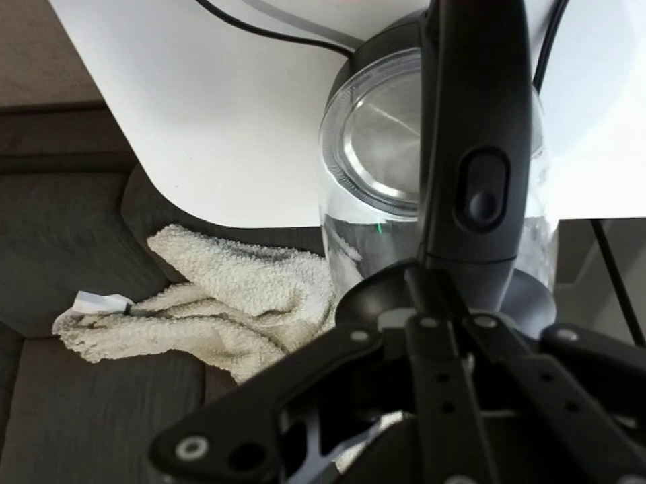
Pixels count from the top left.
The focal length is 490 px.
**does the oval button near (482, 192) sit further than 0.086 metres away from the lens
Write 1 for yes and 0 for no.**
1

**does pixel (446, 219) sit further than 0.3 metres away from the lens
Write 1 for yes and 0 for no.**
0

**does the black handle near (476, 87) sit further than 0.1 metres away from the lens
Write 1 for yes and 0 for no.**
1

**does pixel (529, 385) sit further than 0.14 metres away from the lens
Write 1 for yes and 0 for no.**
0

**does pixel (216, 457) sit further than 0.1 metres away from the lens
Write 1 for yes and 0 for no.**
0

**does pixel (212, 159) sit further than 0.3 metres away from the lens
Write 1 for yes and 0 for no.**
1

